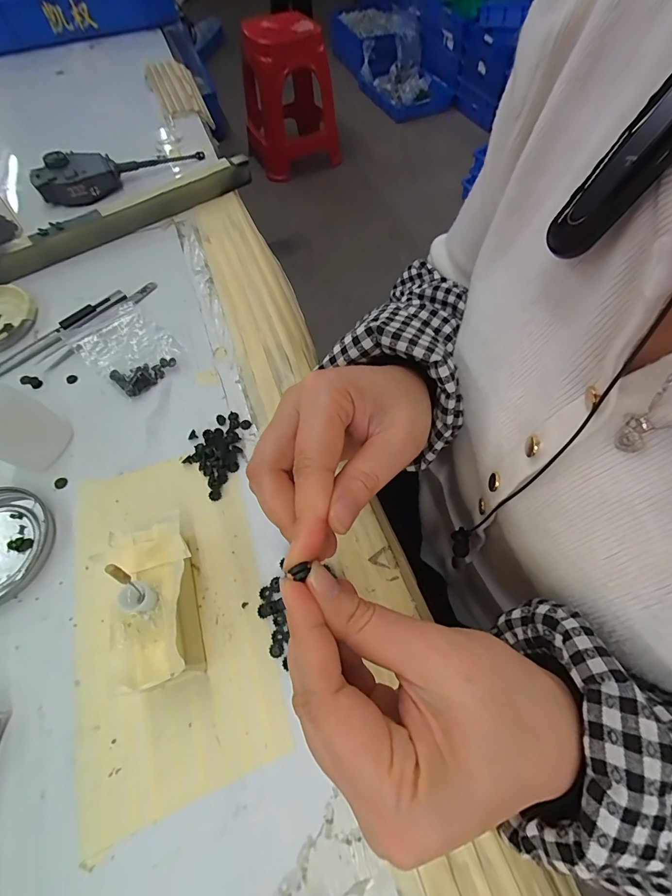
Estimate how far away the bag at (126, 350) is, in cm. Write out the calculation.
Opposite edges: (96, 320), (159, 383)
True size ≈ 7.5 cm
Apparent size = √((159 - 96)² + (383 - 320)²) = 89 px
Focal length ≈ 380 px
Distance from the camera = focal length · true size / apparent size = 380 · 7.5 / 89 = 32.0 cm
